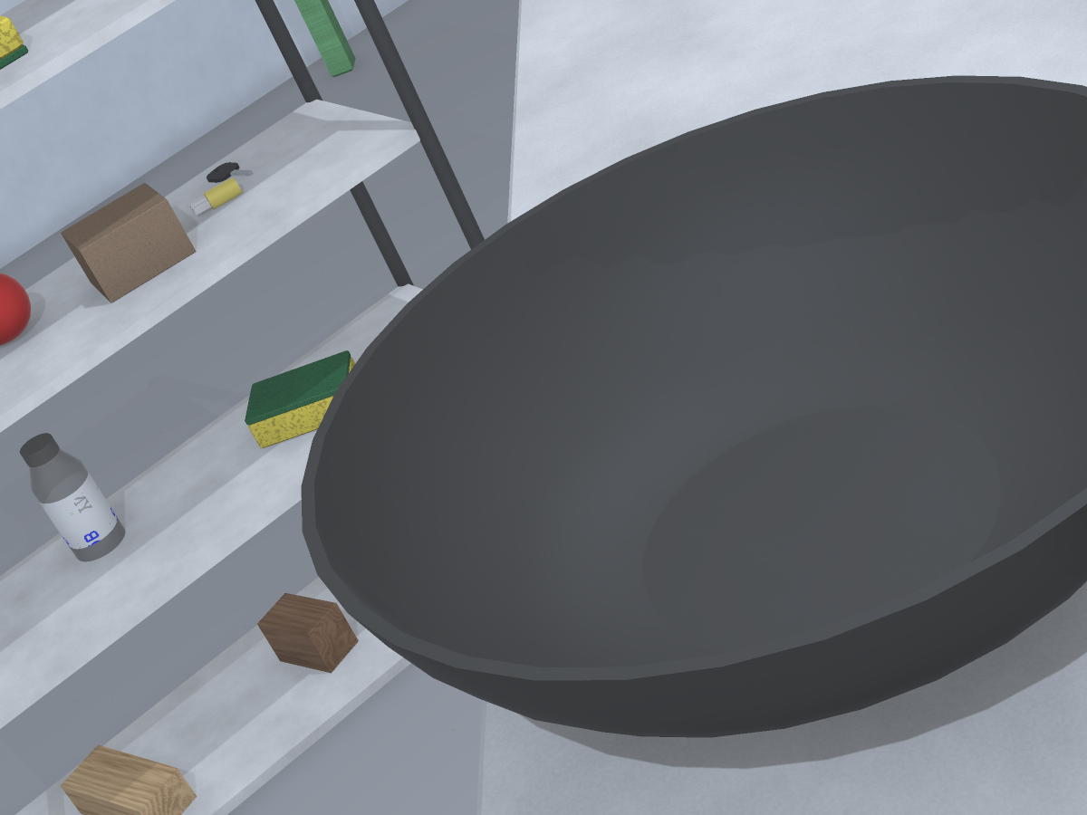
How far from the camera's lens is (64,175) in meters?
2.918

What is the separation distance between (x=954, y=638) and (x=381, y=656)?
1.428 meters

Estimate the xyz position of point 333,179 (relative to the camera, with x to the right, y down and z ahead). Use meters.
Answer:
(-0.173, -0.188, 1.537)

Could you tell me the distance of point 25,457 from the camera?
5.134ft

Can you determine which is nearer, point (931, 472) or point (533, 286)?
point (931, 472)

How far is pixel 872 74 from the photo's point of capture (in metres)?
0.572

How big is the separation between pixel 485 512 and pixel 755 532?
0.062 m

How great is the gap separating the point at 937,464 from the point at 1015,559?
0.109m

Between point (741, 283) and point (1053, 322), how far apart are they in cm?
8.1

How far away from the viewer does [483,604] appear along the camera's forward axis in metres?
0.396

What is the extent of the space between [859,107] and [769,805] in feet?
0.580

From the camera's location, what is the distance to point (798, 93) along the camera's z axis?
0.581m

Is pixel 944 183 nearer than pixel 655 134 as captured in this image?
Yes

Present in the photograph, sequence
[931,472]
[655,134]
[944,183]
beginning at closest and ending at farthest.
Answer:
[931,472], [944,183], [655,134]

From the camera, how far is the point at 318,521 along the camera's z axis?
1.242 ft

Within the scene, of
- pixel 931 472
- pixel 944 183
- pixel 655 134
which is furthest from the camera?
pixel 655 134

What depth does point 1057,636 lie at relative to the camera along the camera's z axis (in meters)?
0.353

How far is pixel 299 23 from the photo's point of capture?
3085mm

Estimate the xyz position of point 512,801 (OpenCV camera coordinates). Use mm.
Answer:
(-6, 79, 372)

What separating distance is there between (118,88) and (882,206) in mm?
2640

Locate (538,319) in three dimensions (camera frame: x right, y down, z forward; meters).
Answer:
(-0.001, -0.022, 0.453)

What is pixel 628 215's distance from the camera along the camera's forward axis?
0.459m

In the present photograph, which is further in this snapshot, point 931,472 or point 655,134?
point 655,134
